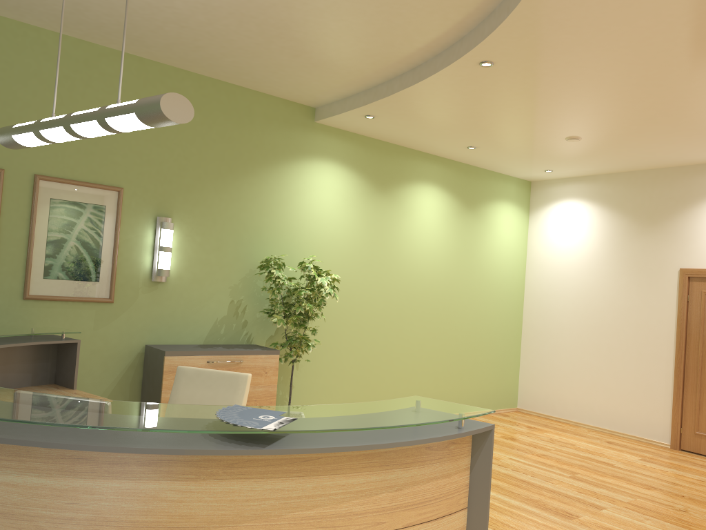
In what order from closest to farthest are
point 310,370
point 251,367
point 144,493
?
point 144,493 → point 251,367 → point 310,370

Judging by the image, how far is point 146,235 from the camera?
5.44m

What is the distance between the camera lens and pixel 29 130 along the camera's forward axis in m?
3.14

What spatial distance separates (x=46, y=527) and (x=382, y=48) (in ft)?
13.2

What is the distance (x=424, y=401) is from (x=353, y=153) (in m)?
4.59

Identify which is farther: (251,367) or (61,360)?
(251,367)

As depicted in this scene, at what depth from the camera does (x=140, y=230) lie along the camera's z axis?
541cm

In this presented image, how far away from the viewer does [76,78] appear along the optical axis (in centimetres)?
505

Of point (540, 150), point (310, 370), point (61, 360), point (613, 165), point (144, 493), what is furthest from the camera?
point (613, 165)

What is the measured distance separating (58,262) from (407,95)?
129 inches

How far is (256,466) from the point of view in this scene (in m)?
2.03

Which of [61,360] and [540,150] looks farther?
[540,150]

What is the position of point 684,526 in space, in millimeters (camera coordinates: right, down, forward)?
(2494, 1970, 4603)

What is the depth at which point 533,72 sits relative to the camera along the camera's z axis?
468cm

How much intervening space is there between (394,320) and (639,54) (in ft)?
13.3

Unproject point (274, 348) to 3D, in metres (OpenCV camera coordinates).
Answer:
(-0.78, 0.83, 6.06)

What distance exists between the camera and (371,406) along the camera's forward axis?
8.23 ft

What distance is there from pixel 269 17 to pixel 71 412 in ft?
10.8

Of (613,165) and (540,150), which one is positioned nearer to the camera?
(540,150)

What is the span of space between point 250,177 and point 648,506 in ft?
15.1

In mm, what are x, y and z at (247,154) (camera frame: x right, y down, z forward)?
(-1042, -1089, 6057)

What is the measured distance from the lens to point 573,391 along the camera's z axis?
819 cm

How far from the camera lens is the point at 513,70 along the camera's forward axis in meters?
4.65
